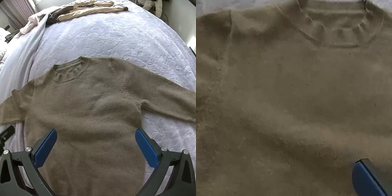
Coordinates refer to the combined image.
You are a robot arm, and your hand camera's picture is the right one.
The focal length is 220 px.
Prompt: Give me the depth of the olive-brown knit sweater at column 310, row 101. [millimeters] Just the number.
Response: 277

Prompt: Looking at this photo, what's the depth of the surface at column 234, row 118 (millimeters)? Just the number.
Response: 254

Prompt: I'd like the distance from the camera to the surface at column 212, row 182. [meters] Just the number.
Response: 0.225

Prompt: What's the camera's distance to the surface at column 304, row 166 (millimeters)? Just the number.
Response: 245

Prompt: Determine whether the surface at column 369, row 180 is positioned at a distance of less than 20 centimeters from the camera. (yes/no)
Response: yes

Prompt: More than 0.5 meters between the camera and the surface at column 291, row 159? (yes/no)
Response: no

